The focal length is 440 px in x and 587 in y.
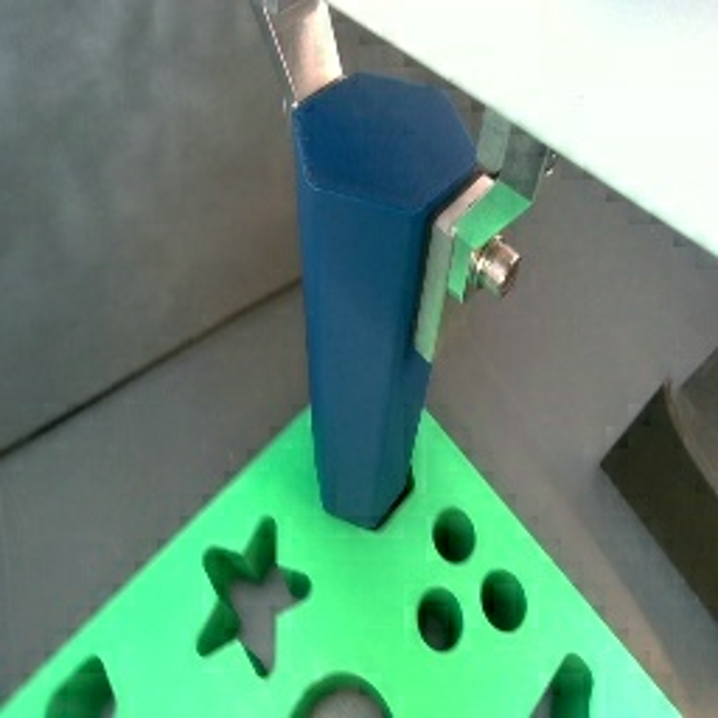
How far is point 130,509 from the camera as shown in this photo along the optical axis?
11.19 inches

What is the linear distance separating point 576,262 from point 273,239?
0.828 ft

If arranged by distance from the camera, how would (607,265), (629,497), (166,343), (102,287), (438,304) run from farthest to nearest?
(607,265) → (166,343) → (102,287) → (629,497) → (438,304)

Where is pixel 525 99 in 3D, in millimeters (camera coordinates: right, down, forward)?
(32, -36, 79)

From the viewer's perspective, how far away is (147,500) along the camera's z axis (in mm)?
287

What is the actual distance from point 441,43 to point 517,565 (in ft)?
0.62

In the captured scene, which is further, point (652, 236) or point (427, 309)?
point (652, 236)

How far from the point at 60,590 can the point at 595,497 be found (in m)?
0.34

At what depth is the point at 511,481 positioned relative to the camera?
287mm

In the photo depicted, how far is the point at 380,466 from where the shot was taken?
18.1cm

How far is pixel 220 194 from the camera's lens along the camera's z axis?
328 mm

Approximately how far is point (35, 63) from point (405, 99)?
0.891 feet

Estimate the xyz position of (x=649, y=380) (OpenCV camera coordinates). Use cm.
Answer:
(21.8, 1.0, 31.7)

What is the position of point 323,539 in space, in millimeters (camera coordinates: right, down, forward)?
(-13, 68, 223)

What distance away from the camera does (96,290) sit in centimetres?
30.7

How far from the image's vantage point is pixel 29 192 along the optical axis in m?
0.29

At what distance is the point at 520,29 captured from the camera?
0.07m

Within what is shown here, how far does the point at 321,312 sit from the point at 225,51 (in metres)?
0.25

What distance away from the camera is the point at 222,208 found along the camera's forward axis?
33.0cm

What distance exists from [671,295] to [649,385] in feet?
0.25

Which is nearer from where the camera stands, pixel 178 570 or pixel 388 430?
pixel 388 430

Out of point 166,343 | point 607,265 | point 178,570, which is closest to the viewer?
point 178,570

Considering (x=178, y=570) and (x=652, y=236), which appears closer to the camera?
(x=178, y=570)
